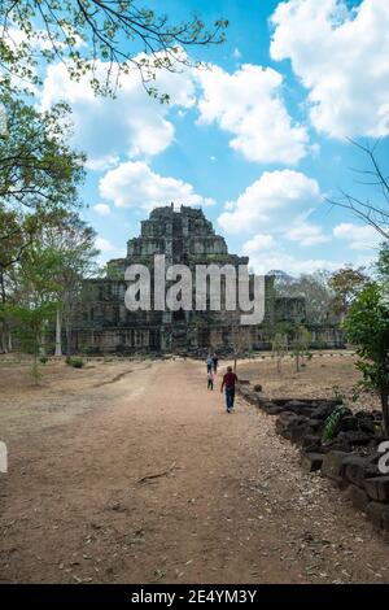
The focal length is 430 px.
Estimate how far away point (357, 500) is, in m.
5.090
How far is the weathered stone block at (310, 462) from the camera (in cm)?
647.7
